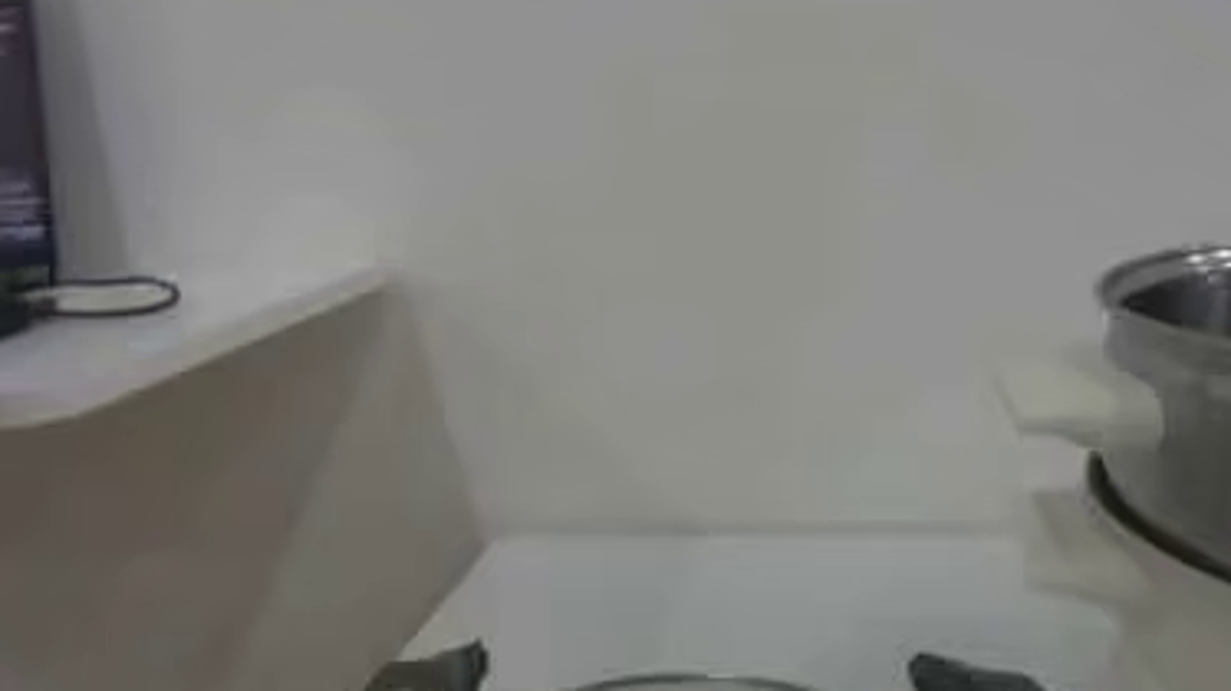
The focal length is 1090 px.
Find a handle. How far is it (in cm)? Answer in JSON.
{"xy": [1074, 399], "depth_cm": 36.6}
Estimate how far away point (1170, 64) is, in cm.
65.5
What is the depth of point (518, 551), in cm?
75.6
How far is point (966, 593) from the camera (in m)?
0.653
